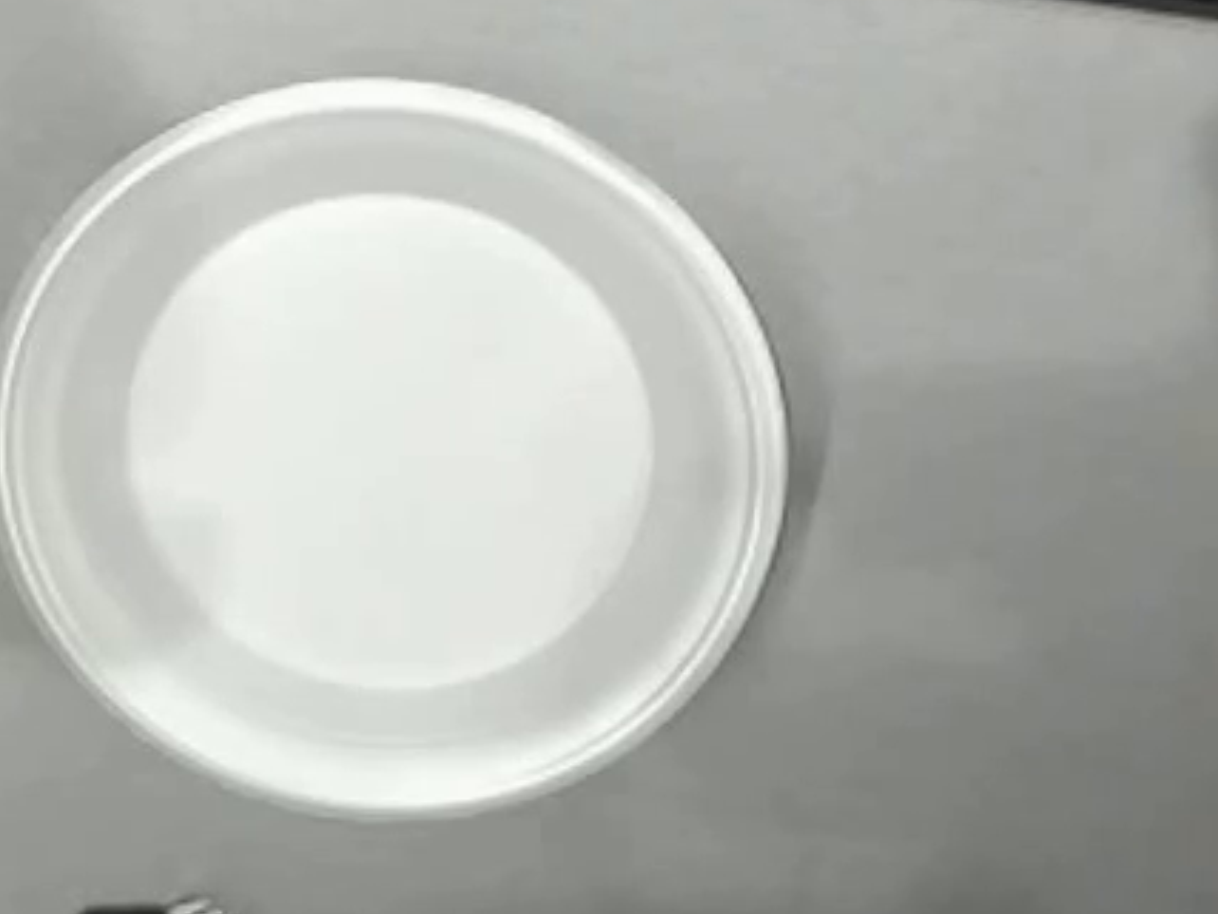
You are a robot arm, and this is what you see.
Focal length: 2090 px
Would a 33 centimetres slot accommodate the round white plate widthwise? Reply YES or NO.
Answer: YES
